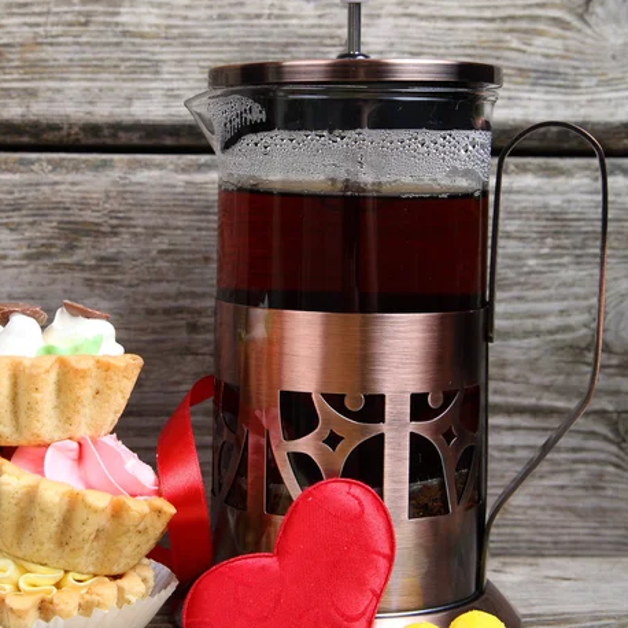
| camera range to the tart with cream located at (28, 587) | 0.514 m |
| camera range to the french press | 0.533 m |
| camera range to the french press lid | 0.513 m |
